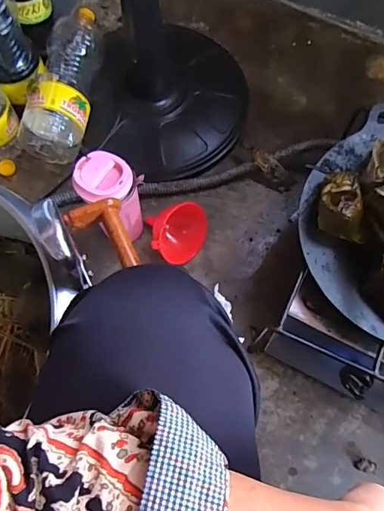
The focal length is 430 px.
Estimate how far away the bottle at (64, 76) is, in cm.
81.6
